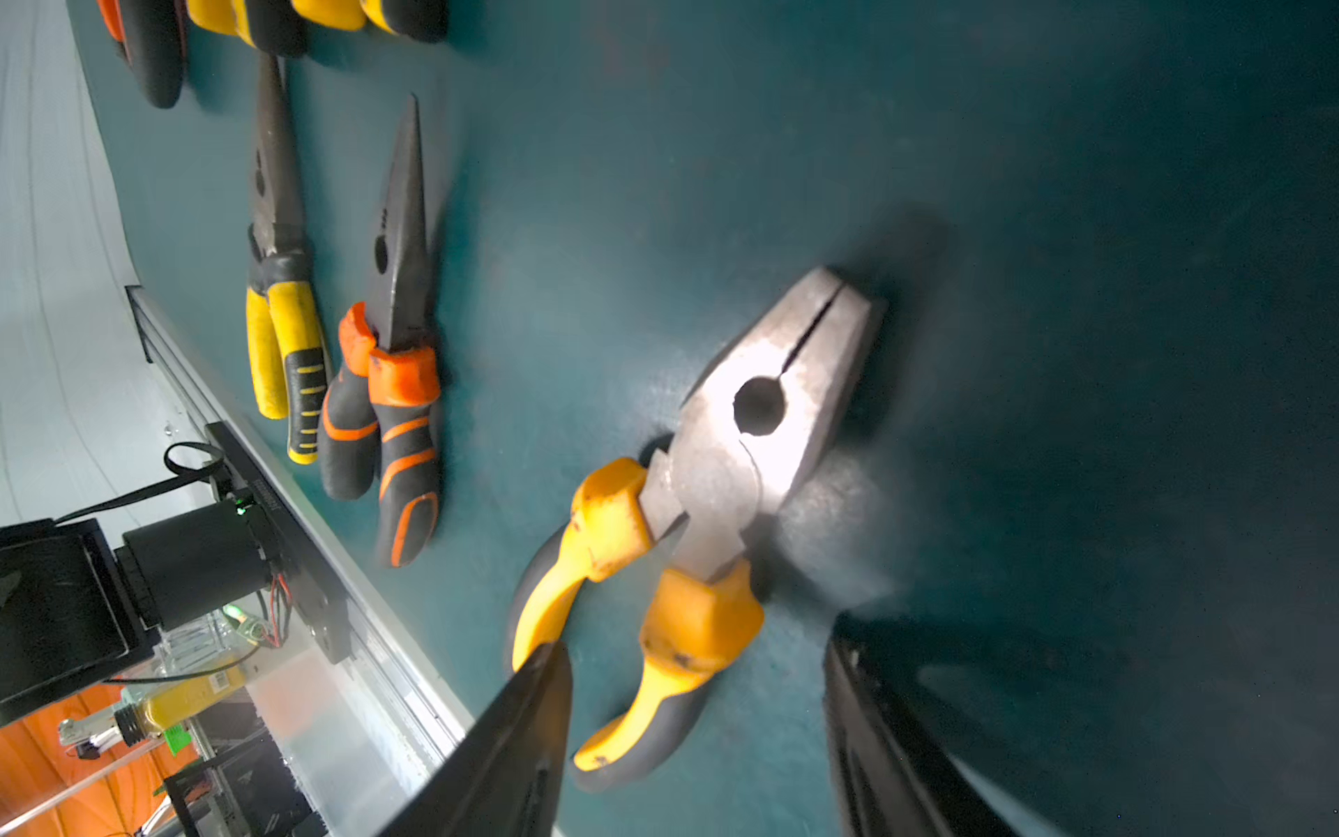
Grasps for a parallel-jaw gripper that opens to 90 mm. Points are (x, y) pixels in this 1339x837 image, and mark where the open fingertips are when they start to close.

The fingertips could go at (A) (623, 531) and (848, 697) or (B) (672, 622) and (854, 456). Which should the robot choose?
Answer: A

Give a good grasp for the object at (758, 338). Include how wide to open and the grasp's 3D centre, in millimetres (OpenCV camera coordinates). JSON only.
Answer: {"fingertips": [[646, 559], [796, 684]], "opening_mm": 42, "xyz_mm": [7, 45, 108]}

